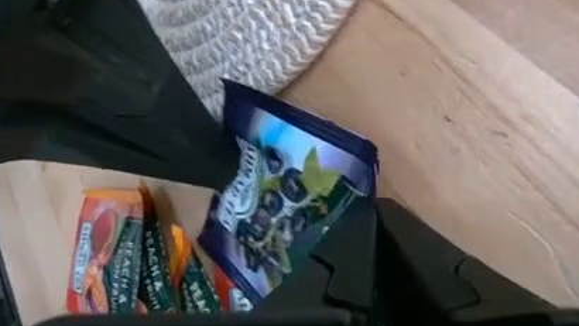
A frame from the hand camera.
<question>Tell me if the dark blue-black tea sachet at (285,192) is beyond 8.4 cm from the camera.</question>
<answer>Yes.</answer>
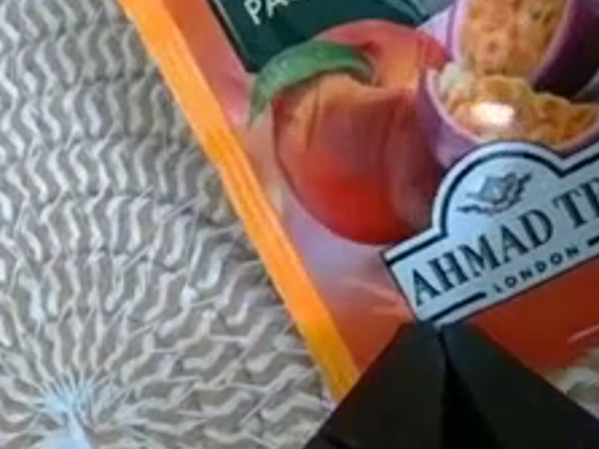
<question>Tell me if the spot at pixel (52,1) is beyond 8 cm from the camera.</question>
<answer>Yes.</answer>
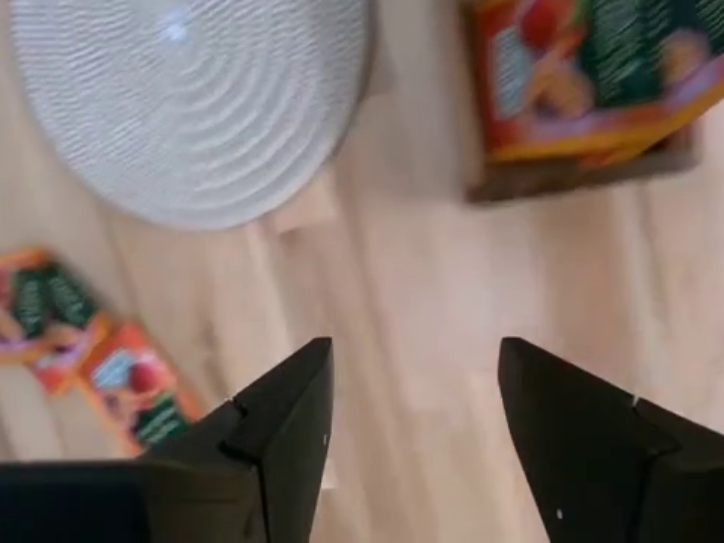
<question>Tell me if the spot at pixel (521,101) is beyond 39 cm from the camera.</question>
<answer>No.</answer>
